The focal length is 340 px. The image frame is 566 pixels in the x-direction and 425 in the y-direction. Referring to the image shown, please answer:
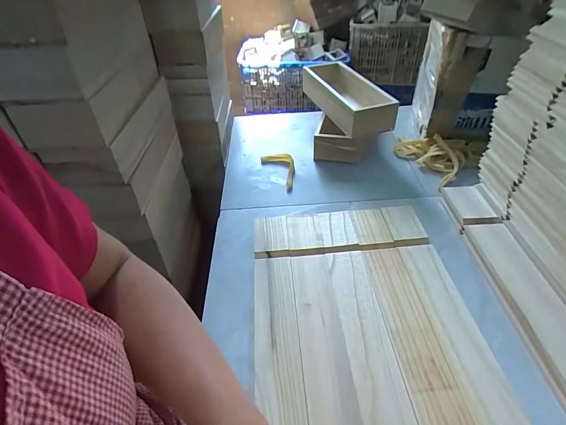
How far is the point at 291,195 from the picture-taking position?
68.8 centimetres

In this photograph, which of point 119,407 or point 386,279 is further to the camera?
point 386,279

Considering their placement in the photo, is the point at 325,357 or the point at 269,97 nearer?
the point at 325,357

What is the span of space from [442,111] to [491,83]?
0.098 metres

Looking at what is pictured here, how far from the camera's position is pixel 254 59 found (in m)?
2.500

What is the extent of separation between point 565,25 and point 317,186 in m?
0.435

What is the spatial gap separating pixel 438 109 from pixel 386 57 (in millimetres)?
1284

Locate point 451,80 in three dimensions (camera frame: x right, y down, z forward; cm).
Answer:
(33.1, -26.0, 67.2)

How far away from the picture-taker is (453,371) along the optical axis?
1.296 feet

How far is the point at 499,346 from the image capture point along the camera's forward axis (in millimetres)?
421

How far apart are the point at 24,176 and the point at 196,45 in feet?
2.085

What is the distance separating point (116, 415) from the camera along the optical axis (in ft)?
0.699

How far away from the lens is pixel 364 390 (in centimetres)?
38.5

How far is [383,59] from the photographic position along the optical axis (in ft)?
5.852

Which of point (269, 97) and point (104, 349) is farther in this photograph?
point (269, 97)

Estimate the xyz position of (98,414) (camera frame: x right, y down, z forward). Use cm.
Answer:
(-10.8, 11.7, 19.9)

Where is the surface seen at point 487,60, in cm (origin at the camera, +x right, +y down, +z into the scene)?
(37.8, -28.1, 63.2)

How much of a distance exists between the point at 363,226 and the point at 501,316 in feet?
0.771

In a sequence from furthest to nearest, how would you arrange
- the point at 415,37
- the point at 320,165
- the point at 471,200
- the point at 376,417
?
the point at 415,37
the point at 320,165
the point at 471,200
the point at 376,417

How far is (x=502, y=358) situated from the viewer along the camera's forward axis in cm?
40.8

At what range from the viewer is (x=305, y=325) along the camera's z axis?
1.483 ft

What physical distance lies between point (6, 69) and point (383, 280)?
1.816 ft

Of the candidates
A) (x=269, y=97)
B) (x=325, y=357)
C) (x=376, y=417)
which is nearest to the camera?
(x=376, y=417)
